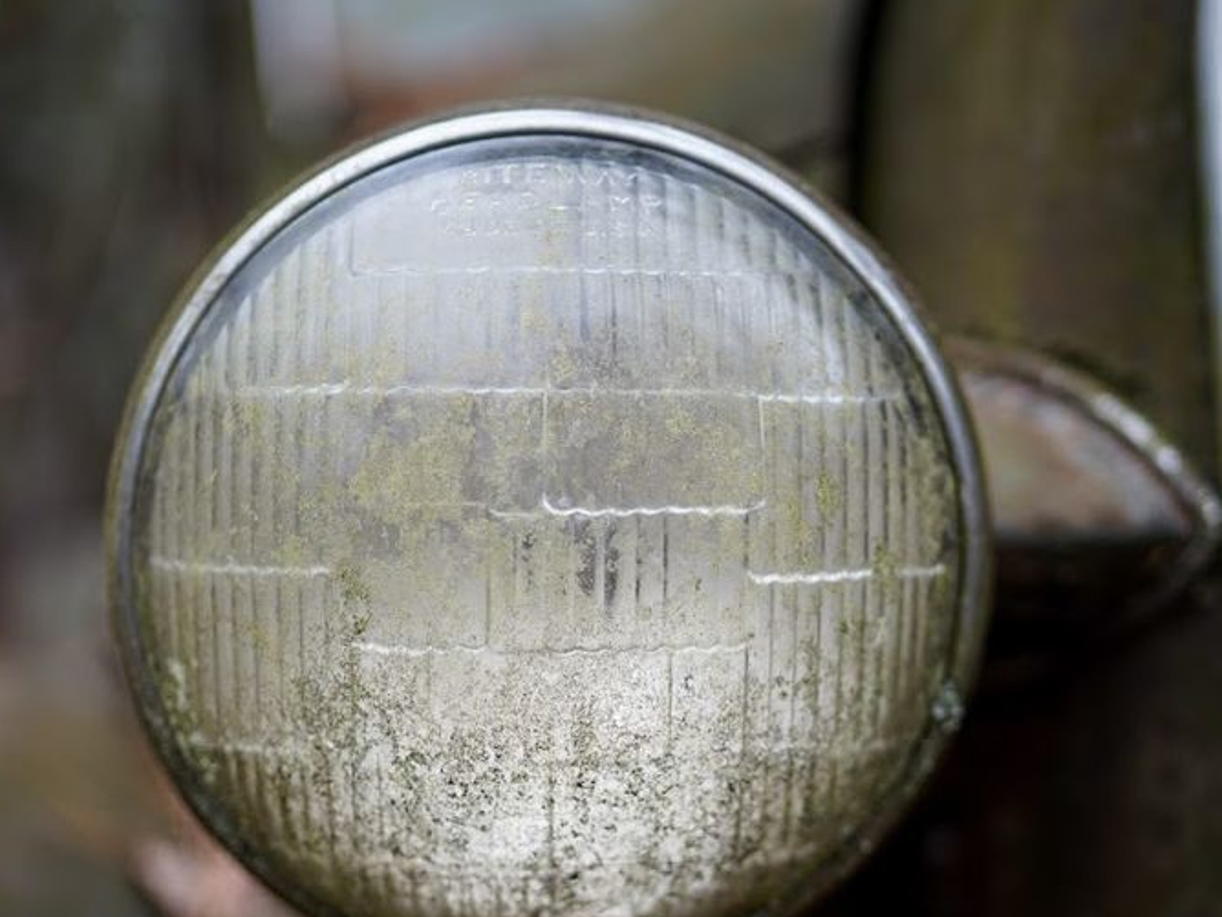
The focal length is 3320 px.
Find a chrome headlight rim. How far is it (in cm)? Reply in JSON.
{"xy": [641, 141], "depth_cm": 68.5}
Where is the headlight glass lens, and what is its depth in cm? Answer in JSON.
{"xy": [544, 551], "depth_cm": 67.1}
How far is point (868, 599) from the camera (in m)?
0.690
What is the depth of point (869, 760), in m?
0.699
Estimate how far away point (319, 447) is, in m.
0.676
